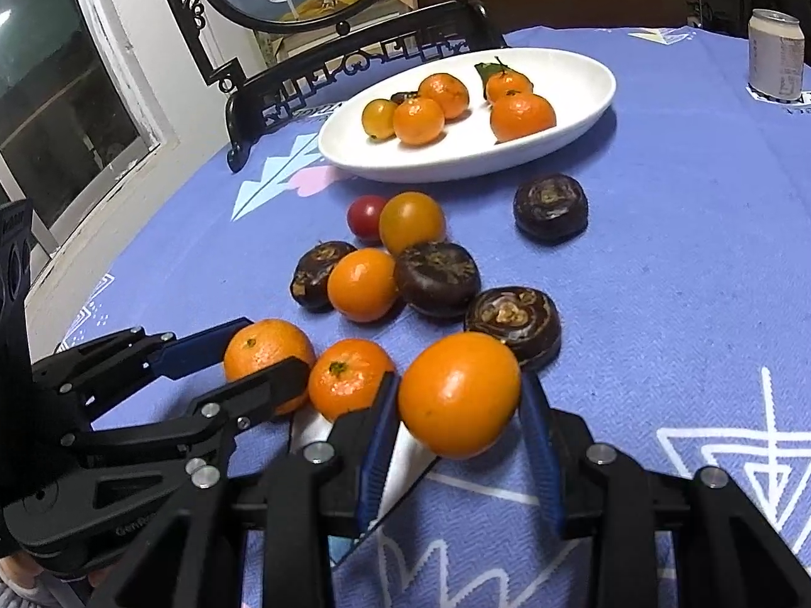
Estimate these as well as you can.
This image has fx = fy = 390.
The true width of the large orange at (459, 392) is 32 millimeters.
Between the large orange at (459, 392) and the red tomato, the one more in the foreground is the large orange.
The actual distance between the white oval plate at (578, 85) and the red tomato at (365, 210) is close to 225 millimeters.
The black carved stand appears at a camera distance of 449 millimeters.
